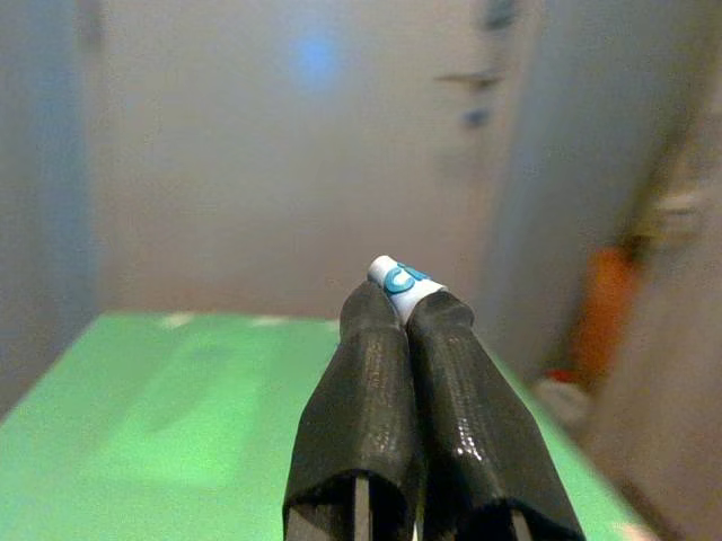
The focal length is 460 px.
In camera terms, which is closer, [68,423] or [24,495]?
[24,495]

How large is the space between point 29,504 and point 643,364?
990 mm

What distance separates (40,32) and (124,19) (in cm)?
16.3

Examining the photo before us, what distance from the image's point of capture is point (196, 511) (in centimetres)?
39.4

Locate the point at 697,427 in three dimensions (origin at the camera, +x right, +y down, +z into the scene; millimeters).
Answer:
(593, 285, 813)

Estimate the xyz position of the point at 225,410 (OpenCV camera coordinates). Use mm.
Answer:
(-155, 159, 512)

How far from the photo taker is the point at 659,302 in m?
0.894

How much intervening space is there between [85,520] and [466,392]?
17.16 inches

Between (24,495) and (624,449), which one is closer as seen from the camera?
(24,495)

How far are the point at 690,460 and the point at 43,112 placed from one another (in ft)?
4.598

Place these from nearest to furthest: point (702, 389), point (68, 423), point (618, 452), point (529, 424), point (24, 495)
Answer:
point (529, 424) → point (24, 495) → point (68, 423) → point (702, 389) → point (618, 452)

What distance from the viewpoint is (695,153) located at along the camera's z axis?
2.820 feet

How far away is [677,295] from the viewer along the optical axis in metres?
0.862

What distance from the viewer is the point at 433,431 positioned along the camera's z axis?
2.46 inches

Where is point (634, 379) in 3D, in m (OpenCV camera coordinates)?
(0.549, 0.227, 0.929)

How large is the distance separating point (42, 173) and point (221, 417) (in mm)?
749

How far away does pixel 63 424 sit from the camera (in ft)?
1.527

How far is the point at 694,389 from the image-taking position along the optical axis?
2.698 feet

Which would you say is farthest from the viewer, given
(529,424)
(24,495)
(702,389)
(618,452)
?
(618,452)

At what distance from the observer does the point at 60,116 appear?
92.7cm

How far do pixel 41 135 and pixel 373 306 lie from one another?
43.89 inches

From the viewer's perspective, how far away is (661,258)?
2.939ft

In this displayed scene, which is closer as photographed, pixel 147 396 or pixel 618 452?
pixel 147 396
